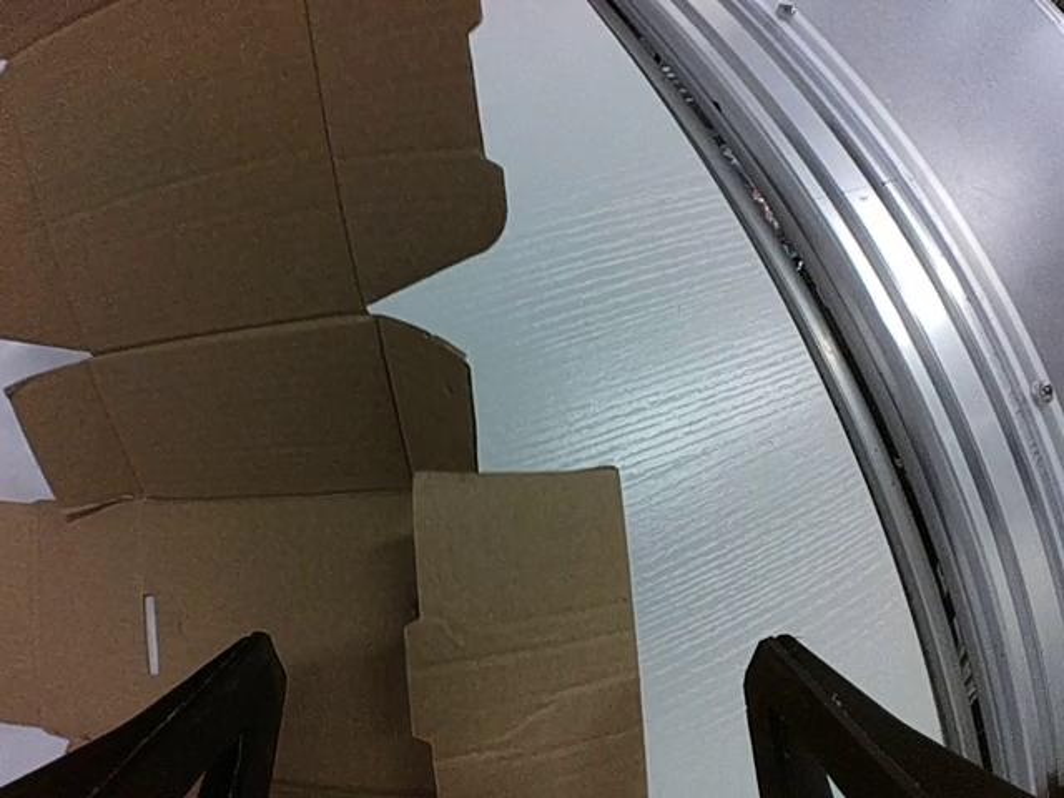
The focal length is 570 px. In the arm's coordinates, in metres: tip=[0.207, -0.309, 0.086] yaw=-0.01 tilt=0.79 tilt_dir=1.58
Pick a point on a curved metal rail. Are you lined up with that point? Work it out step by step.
Curved metal rail: pixel (898, 333)
Spot straight below the gripper: (517, 664)
Gap right in the image: about 0.153 m
Gap up in the image: about 0.106 m
Image right, in the arm's axes = (cos(yaw), sin(yaw)) = (cos(-0.01), sin(-0.01)) = (1.000, -0.010)
Image up, in the arm's axes = (-sin(yaw), cos(yaw)) = (0.010, 1.000)
Move = gap right * image right + gap up * image up = 0.153 * (1.000, -0.010) + 0.106 * (0.010, 1.000) = (0.154, 0.104) m
Goal = tip + move = (0.207, -0.309) + (0.154, 0.104) = (0.361, -0.205) m
Distance to move = sqrt(0.154^2 + 0.104^2) = 0.186 m
Lined up (within 0.02 m)? 0.186 >= 0.02, so no
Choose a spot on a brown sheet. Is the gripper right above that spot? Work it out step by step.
Brown sheet: pixel (251, 418)
Spot straight below the gripper: (517, 664)
Gap right in the image: about -0.082 m
Gap up in the image: about 0.064 m
Image right, in the arm's axes = (cos(yaw), sin(yaw)) = (cos(-0.01), sin(-0.01)) = (1.000, -0.010)
Image up, in the arm's axes = (-sin(yaw), cos(yaw)) = (0.010, 1.000)
Move = gap right * image right + gap up * image up = -0.082 * (1.000, -0.010) + 0.064 * (0.010, 1.000) = (-0.081, 0.065) m
Goal = tip + move = (0.207, -0.309) + (-0.081, 0.065) = (0.126, -0.244) m
Distance to move = sqrt((-0.081)^2 + 0.065^2) = 0.104 m
Lined up (within 0.02 m)? 0.104 >= 0.02, so no
